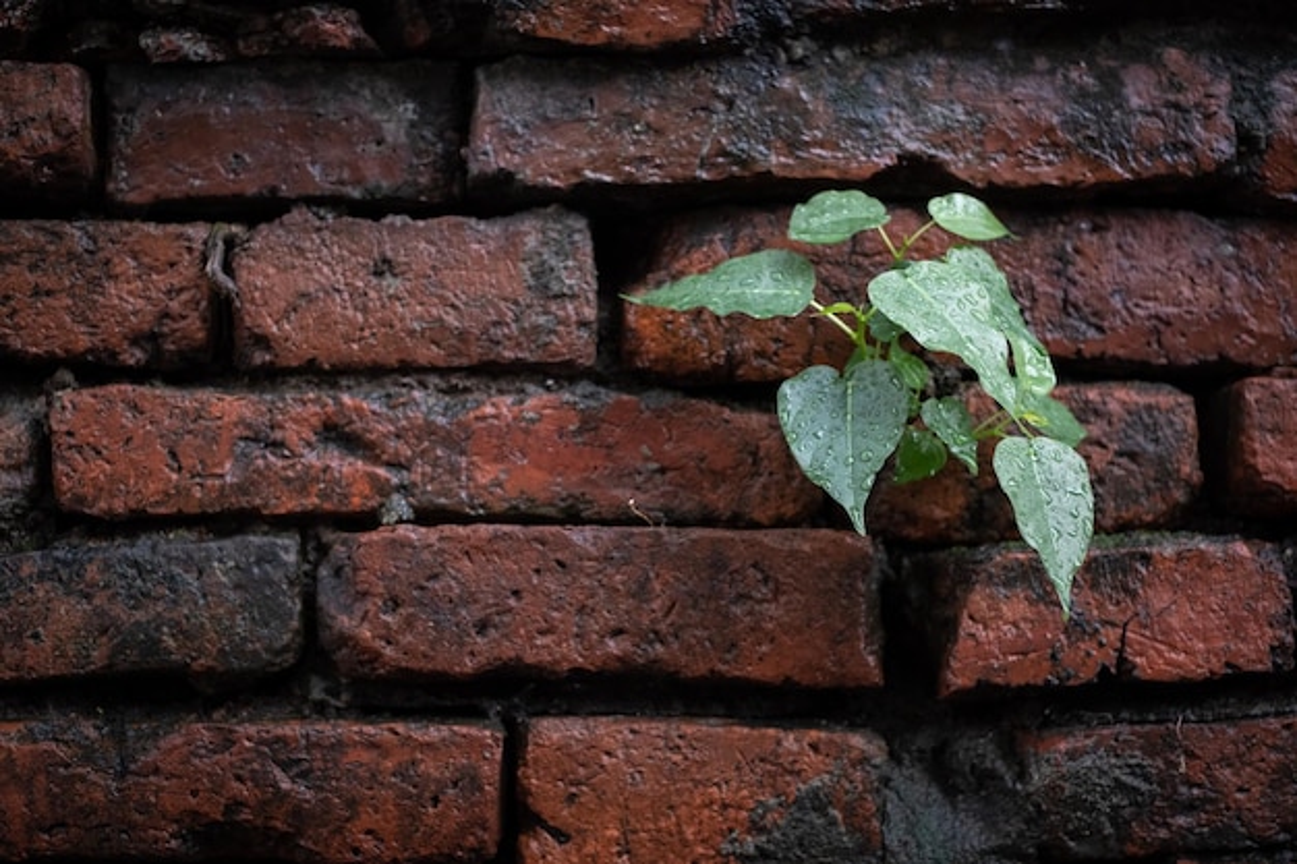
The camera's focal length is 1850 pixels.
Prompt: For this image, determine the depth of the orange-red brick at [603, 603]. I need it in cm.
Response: about 69.8 centimeters

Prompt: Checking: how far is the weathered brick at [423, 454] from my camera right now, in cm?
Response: about 70.8 centimeters

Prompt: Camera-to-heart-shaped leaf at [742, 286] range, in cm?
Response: about 68.0 centimeters

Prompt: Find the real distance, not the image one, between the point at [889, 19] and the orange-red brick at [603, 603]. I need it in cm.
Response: about 25.3 centimeters

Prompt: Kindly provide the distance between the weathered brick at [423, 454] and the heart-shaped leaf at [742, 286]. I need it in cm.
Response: about 13.9 centimeters

